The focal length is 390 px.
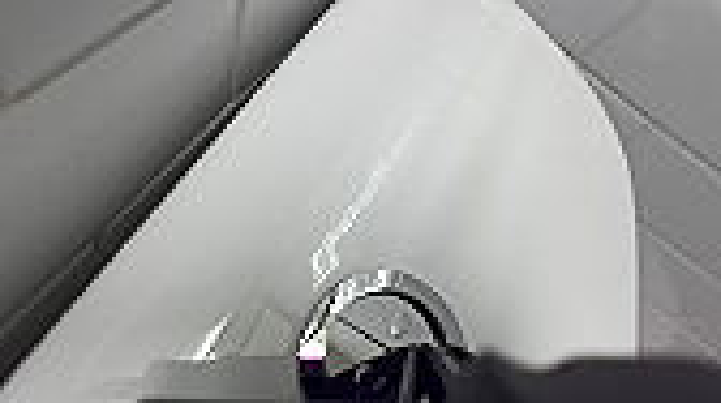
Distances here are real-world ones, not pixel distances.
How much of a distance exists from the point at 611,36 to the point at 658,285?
0.287m

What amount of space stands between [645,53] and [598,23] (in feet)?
0.137

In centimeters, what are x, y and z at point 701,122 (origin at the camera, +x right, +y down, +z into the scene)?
(27.0, -7.0, 29.7)

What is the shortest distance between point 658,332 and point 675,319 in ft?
0.129

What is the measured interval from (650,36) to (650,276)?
0.267 meters

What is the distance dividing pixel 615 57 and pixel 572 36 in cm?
3.7

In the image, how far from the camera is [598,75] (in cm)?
31.3

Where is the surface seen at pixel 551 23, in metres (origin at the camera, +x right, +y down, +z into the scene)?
(0.158, -0.153, 0.308)

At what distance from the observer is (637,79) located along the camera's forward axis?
30.2cm

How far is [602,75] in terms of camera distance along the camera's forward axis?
12.28 inches

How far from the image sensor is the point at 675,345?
18.71 inches

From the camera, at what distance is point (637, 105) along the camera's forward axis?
313 mm

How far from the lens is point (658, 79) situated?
0.963 feet

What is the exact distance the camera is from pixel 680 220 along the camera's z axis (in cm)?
35.7

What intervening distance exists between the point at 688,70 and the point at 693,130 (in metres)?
0.051

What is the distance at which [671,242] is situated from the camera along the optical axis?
37.7cm

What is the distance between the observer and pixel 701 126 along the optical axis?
0.298m

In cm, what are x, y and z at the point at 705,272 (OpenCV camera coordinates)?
(35.0, 6.0, 38.0)
